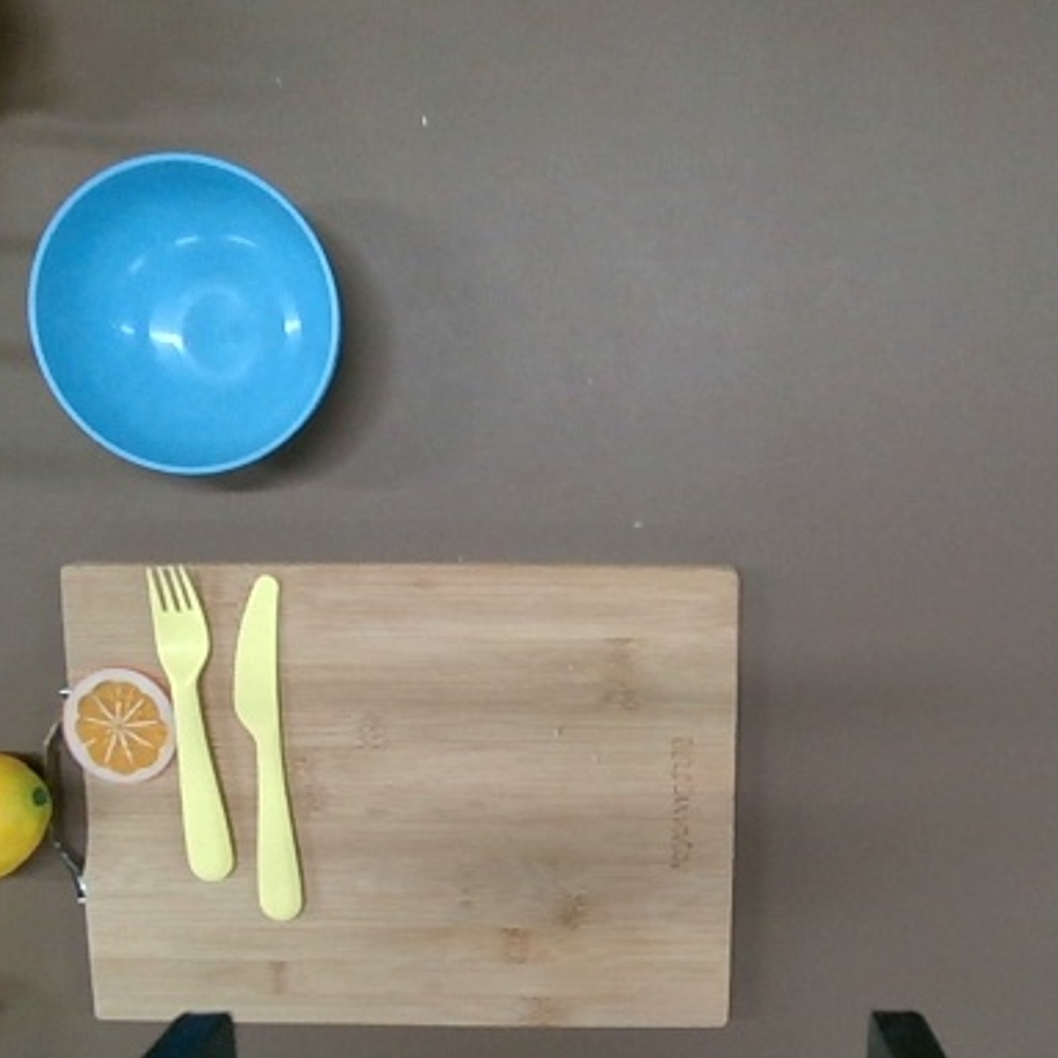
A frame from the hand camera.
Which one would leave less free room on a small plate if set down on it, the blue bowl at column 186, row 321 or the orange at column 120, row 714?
The blue bowl.
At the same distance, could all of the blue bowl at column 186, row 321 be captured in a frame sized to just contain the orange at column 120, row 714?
No.
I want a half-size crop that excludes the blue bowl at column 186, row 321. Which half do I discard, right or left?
Left.
